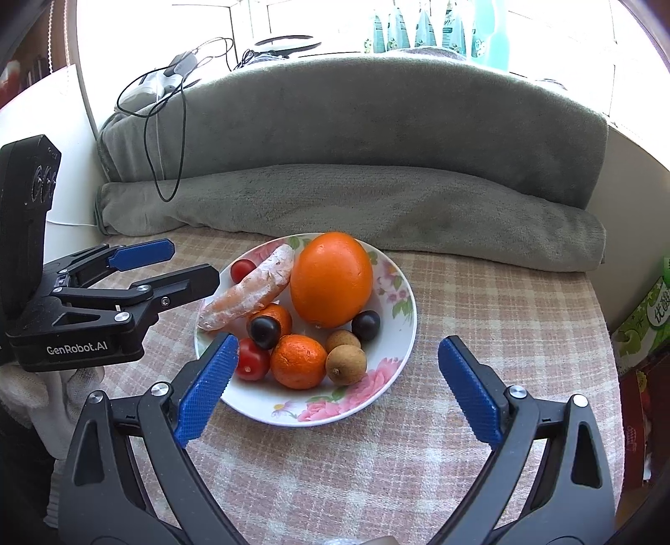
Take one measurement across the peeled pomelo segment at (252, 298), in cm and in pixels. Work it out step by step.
Real span: about 2.6 cm
Opposite edges: (239, 281), (260, 309)
Span in pixels = sqrt((260 - 239)^2 + (309 - 281)^2) = 35 px
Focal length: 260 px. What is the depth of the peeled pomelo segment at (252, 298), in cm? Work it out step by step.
Distance = focal length * real span / span in pixels = 260 * 2.6 / 35 = 19.3 cm
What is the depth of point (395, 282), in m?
0.21
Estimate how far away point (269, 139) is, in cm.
27.3
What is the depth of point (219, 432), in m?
0.15
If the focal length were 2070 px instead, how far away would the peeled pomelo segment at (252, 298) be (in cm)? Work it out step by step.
Distance = focal length * real span / span in pixels = 2070 * 2.6 / 35 = 153.8 cm
